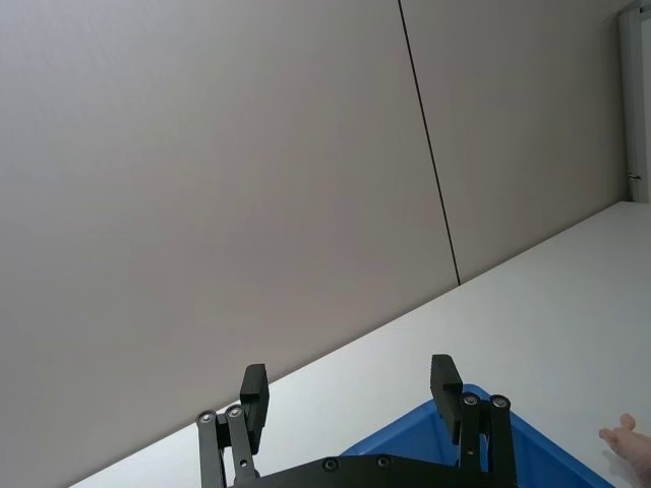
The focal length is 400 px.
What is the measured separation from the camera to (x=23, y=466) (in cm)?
46.5

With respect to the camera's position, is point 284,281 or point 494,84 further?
point 494,84

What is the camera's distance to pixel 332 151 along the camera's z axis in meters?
0.555

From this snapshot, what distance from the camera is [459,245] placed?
66.9 cm

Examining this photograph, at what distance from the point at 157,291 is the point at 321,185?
9.99 inches

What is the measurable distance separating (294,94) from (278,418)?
1.355 feet

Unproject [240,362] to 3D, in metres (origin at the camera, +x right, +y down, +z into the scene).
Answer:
(-0.120, 0.172, 0.553)

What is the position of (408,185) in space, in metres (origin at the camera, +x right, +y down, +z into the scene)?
(0.123, -0.080, 0.610)

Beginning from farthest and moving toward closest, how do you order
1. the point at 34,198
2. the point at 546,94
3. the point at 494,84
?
the point at 546,94, the point at 494,84, the point at 34,198

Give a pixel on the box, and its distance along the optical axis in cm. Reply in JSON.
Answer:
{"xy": [539, 458], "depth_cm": 29.6}

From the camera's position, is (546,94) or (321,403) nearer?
(321,403)

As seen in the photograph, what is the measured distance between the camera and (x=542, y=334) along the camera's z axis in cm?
51.0

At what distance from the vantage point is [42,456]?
18.59 inches

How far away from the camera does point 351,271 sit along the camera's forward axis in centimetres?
59.8

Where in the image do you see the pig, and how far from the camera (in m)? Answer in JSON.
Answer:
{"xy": [631, 442], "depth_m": 0.304}

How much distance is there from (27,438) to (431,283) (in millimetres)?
579

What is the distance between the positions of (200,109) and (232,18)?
0.378 ft

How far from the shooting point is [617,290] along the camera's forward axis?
0.552m

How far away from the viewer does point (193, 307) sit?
20.31 inches
